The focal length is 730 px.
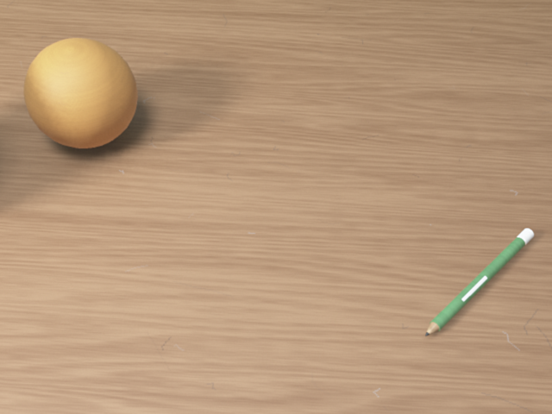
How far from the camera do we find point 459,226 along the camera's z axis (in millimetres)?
480

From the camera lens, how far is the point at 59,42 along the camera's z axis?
488 millimetres

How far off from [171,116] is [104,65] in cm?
7.9

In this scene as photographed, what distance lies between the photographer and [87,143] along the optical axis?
1.632ft

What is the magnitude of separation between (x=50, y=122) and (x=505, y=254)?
0.303 m

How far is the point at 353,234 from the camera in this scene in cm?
47.5

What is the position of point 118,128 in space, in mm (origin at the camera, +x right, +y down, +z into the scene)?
(-106, -53, 500)

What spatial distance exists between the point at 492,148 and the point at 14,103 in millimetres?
356

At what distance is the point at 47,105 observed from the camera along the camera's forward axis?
0.475 m

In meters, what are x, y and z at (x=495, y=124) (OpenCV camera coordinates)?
(0.165, -0.062, 0.545)

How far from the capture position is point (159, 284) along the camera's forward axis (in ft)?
1.473

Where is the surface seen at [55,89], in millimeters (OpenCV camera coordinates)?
(-140, -75, 471)

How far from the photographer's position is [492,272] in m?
0.447

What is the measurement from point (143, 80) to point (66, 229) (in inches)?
6.03

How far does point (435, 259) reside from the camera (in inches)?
18.19

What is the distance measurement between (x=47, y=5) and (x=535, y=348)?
1.587 ft

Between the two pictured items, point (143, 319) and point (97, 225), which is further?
point (97, 225)

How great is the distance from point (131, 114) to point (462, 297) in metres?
0.251

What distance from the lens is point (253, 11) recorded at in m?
0.638
